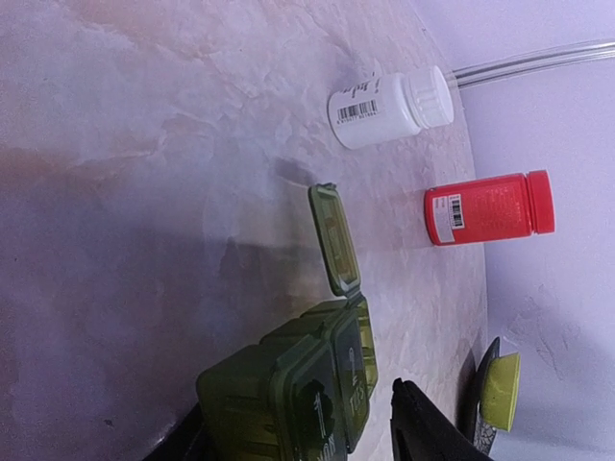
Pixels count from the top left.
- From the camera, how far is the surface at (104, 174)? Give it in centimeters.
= 7.6
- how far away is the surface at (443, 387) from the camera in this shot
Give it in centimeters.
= 28.1
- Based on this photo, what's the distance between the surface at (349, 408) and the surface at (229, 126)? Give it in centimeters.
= 10.1
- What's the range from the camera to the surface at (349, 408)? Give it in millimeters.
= 93
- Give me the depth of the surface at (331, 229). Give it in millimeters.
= 122
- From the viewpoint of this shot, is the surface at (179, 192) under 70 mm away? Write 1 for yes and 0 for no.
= 0
